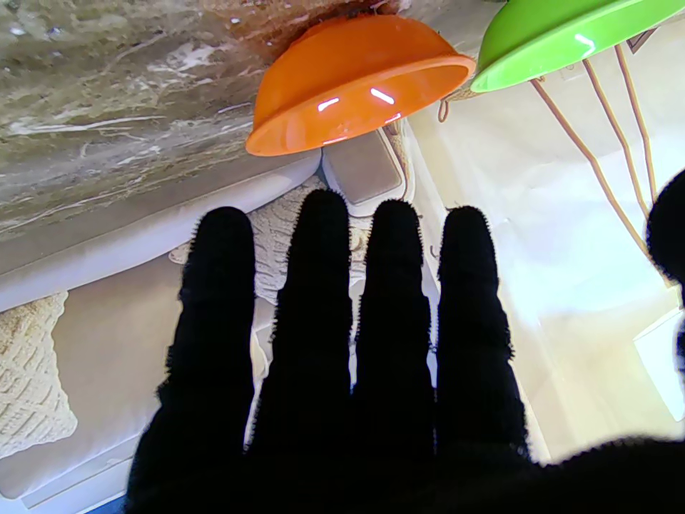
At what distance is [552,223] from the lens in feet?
1.963

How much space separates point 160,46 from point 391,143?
1.342 feet

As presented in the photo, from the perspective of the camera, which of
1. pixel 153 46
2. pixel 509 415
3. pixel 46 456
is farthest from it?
pixel 46 456

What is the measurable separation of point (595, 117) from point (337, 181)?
1.548 feet

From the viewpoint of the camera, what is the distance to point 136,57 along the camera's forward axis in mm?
191

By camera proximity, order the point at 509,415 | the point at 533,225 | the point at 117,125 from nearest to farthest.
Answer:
the point at 509,415
the point at 117,125
the point at 533,225

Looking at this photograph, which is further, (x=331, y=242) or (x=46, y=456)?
(x=46, y=456)

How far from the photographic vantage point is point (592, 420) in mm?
572

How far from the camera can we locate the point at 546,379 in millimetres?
562

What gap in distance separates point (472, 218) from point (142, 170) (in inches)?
15.11

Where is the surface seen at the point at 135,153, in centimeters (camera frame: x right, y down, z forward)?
(-17.3, -8.8, 33.8)

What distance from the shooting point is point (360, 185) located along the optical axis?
21.31 inches

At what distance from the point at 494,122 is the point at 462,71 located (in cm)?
42.7

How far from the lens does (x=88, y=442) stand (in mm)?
487

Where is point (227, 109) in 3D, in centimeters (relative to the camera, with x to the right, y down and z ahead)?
(-8.8, -11.3, 30.4)

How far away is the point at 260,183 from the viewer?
52.5 cm

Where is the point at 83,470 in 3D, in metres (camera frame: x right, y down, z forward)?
(-0.306, 0.252, 0.481)

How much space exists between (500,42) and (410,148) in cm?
33.1

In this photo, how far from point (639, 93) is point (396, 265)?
0.810 metres

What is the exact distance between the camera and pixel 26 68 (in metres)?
0.172

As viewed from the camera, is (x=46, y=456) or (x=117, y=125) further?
(x=46, y=456)

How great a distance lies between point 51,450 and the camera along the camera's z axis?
0.481 metres

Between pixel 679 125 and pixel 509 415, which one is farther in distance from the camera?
pixel 679 125
